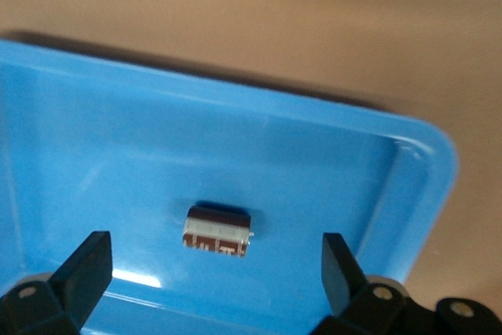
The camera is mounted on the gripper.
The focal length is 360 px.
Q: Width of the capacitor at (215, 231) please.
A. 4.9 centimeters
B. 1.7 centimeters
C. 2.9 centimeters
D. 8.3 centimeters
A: A
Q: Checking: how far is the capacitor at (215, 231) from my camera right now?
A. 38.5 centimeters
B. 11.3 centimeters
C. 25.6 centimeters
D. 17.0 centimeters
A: C
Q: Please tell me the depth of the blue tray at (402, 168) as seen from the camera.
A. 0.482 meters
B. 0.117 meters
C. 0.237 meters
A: C
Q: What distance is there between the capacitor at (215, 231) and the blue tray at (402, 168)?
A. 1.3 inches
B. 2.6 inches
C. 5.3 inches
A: C
